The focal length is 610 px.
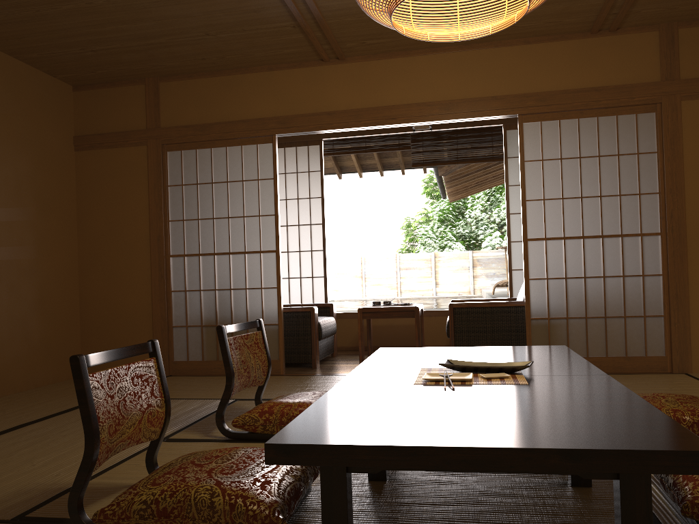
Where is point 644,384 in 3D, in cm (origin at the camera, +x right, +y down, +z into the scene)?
(191, 72, 392)

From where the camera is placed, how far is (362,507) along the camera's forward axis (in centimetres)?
197

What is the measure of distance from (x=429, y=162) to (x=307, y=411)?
16.2ft

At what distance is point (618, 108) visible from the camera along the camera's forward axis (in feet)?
14.5

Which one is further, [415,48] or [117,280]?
[117,280]

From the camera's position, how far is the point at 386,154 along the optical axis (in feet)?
25.5

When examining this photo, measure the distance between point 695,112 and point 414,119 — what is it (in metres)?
1.99

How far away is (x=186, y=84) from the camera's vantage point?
5.03 meters

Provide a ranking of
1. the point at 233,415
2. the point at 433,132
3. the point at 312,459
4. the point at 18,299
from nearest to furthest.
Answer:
the point at 312,459
the point at 233,415
the point at 18,299
the point at 433,132

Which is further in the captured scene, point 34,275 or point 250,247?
point 250,247

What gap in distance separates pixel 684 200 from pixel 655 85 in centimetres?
85

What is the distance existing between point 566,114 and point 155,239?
3.40 meters

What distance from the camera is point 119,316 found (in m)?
5.13

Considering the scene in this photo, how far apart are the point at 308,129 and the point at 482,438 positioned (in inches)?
149

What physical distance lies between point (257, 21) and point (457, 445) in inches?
138

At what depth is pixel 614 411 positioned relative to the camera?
1657mm

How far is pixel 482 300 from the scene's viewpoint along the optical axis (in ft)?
18.5

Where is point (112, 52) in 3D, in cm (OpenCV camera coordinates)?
(-176, -165, 450)

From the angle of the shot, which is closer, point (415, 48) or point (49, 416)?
point (49, 416)

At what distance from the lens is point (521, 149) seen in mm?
4531

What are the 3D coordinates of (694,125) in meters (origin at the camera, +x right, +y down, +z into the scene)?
(2.45, -1.05, 4.29)

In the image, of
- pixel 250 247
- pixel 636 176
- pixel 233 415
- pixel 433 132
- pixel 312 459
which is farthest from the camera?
pixel 250 247

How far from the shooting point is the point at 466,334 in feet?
16.2
